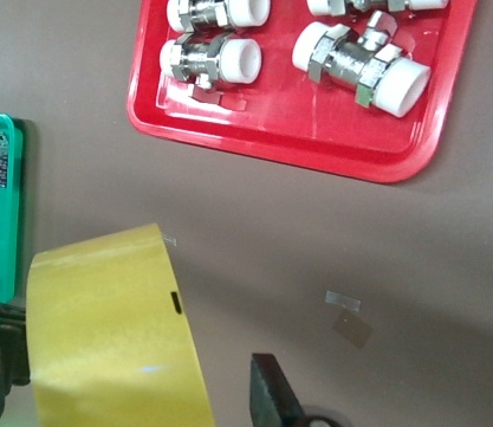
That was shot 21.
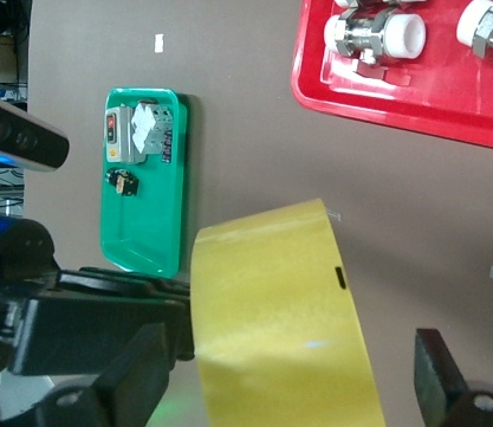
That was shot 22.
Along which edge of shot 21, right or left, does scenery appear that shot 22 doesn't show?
right
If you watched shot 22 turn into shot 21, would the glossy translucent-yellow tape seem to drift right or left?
left
